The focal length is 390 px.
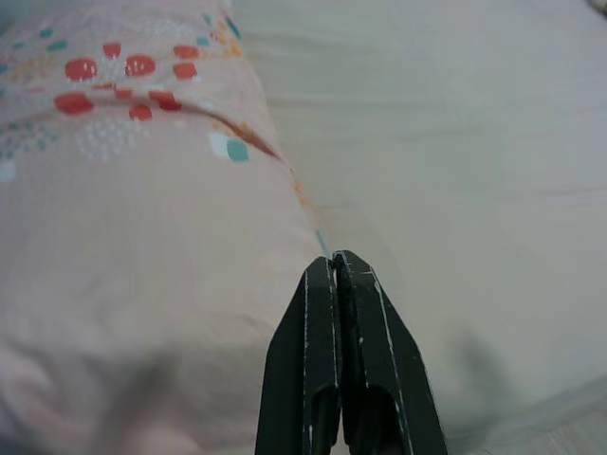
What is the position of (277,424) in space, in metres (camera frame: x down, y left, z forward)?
(0.032, 0.005, 0.062)

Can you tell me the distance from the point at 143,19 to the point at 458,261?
1.498ft

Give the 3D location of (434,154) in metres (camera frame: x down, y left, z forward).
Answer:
(-0.096, -0.166, 0.502)

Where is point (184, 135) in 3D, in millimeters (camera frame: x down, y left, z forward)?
(-84, 111, 344)

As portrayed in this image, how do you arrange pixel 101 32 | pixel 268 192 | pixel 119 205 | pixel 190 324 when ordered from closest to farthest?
pixel 190 324, pixel 119 205, pixel 268 192, pixel 101 32

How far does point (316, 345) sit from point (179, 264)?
21.1 centimetres

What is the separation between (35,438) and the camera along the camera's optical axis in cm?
21.6

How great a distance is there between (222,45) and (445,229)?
341mm

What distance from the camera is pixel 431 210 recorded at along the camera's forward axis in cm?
45.3

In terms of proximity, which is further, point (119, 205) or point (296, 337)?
point (119, 205)

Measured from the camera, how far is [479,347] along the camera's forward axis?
37.5 cm

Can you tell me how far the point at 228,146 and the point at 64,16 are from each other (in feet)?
0.96

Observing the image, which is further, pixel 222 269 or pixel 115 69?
pixel 115 69

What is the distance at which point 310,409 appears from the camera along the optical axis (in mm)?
62

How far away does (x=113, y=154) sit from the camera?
1.034ft

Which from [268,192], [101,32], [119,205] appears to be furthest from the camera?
[101,32]

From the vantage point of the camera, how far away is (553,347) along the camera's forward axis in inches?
14.90

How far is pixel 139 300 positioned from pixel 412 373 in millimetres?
218

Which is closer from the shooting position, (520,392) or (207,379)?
(207,379)

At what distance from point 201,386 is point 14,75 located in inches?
14.24

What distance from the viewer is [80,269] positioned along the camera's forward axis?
0.25 meters

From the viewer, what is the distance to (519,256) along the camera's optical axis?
42.7cm

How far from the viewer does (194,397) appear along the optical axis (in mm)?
246
